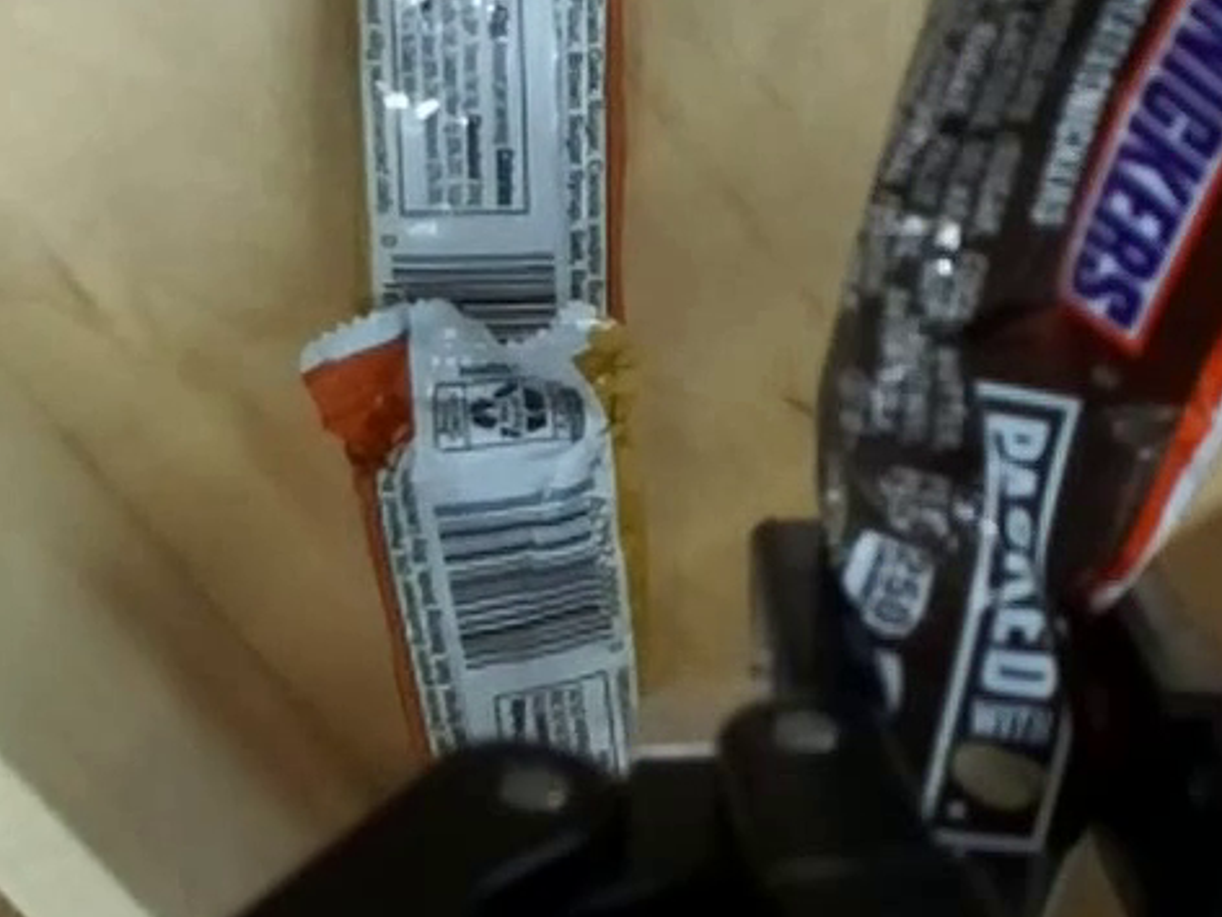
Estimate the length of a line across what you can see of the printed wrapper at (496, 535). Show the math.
True size ≈ 3.9 cm
Edge pixels: (370, 545), (636, 526)
Size in the image = √((636 - 370)² + (545 - 526)²) = 267 px
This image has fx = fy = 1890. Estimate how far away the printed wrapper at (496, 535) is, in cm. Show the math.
Depth = focal length × true size / size in the image = 1890 × 3.9 / 267 = 27.6 cm
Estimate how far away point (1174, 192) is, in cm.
13.1
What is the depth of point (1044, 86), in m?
0.13
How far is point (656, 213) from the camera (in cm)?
31.0
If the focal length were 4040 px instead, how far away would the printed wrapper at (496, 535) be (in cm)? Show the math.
Depth = focal length × true size / size in the image = 4040 × 3.9 / 267 = 59.0 cm
